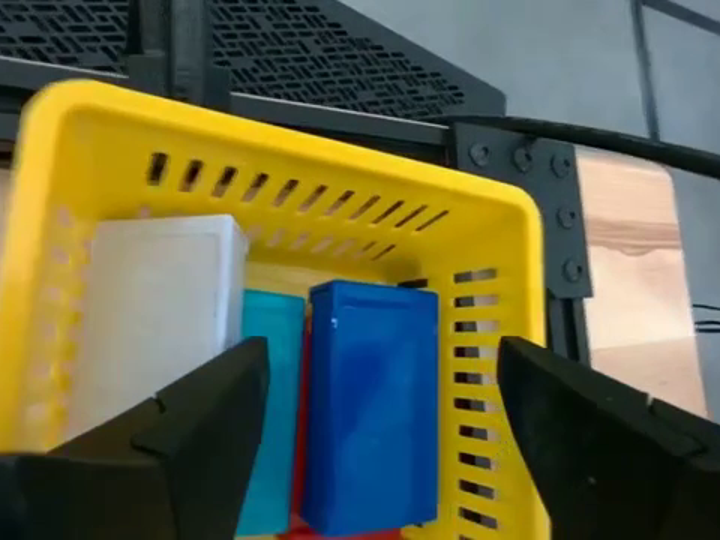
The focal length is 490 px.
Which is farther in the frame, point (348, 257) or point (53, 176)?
point (348, 257)

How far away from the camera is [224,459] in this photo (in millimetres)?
76

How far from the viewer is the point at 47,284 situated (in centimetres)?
8.5

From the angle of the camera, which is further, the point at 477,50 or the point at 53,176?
the point at 477,50

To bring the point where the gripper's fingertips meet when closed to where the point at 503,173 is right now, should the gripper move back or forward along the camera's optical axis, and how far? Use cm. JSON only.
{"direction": "forward", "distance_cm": 6.3}

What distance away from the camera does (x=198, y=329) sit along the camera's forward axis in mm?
97

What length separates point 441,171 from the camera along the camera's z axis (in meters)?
0.119

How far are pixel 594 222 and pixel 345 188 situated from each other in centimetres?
16.7

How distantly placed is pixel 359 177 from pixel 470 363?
0.060 meters

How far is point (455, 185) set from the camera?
121 millimetres

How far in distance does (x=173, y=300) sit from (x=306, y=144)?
1.66 inches

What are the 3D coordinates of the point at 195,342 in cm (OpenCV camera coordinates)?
(-3.3, 1.4, 9.6)

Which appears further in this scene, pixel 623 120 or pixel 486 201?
pixel 623 120

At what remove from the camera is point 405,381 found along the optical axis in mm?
130

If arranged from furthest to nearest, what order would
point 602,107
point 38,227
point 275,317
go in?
point 602,107 > point 275,317 > point 38,227

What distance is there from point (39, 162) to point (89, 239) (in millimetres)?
29

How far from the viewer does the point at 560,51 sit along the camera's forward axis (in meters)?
1.249

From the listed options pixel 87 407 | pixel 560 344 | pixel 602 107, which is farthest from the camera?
pixel 602 107

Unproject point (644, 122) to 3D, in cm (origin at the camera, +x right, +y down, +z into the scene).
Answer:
(78.1, -40.7, 138.9)

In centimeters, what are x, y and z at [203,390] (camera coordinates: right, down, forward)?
(-2.5, 1.9, 7.7)

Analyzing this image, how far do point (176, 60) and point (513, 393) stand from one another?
10.8cm

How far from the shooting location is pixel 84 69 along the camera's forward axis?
0.385ft

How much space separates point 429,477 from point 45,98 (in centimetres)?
12.1

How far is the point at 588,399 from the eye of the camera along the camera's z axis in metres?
0.075

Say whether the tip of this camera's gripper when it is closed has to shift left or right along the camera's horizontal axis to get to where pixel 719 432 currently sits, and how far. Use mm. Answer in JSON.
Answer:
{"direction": "right", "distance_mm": 41}

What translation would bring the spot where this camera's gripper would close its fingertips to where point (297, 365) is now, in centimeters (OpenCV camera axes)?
(-2.1, 0.4, 1.1)

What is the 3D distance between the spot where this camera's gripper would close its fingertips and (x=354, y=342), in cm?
1.5
